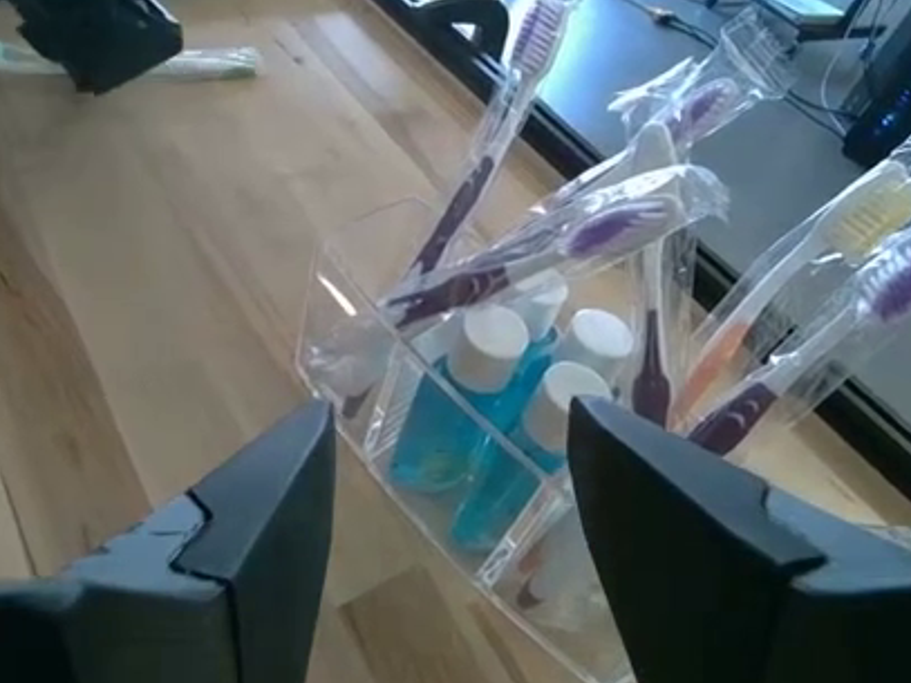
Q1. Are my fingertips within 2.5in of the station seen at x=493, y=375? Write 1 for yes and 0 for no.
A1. 0

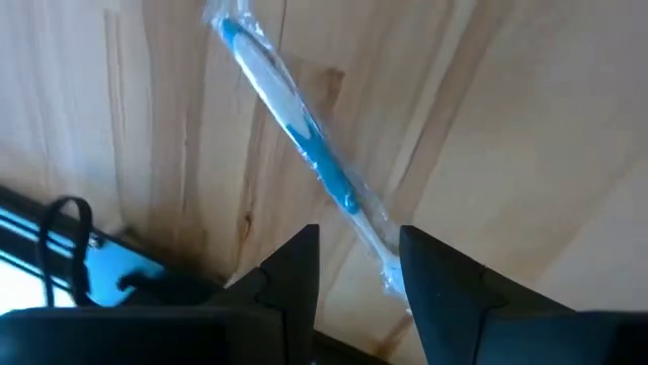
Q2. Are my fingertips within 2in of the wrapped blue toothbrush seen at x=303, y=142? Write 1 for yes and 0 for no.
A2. 0

